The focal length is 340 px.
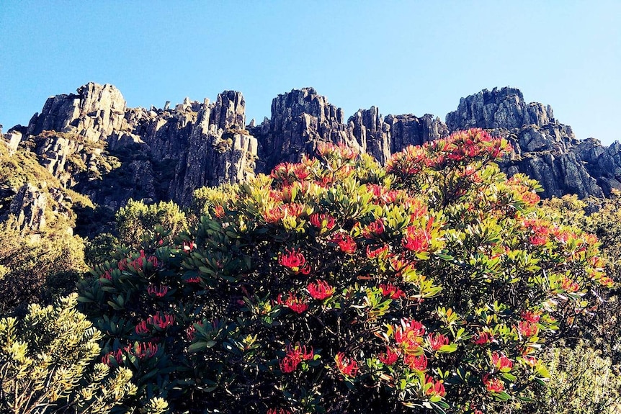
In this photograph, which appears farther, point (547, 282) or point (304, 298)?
point (547, 282)

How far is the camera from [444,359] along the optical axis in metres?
5.17

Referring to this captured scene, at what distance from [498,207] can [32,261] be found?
2057cm

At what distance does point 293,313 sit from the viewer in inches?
171

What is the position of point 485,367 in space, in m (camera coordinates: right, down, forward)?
(2.42, 2.23, 4.65)

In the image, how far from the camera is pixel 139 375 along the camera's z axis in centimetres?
388

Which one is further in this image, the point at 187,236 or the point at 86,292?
the point at 187,236

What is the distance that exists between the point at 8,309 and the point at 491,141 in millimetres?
18944

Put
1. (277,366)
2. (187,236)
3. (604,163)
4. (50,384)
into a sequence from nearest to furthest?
(50,384) → (277,366) → (187,236) → (604,163)

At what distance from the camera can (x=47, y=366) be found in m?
2.56

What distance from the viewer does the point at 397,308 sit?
4527mm

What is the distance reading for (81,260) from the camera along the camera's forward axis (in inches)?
711

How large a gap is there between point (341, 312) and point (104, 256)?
714 inches

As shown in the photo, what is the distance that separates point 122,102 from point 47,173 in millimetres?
31156

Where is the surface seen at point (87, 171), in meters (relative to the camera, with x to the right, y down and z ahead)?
(-39.80, -6.30, 59.84)

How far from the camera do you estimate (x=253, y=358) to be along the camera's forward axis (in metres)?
4.13

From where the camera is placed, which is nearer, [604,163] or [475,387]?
[475,387]

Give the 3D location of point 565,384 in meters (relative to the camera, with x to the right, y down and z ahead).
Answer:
(4.29, 2.98, 5.64)

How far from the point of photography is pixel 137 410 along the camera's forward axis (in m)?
3.62

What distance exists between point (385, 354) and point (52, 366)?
3373mm

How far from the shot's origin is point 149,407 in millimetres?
3168

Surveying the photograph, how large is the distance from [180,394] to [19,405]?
203 centimetres

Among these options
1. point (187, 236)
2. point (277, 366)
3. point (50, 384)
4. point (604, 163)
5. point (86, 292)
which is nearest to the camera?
point (50, 384)
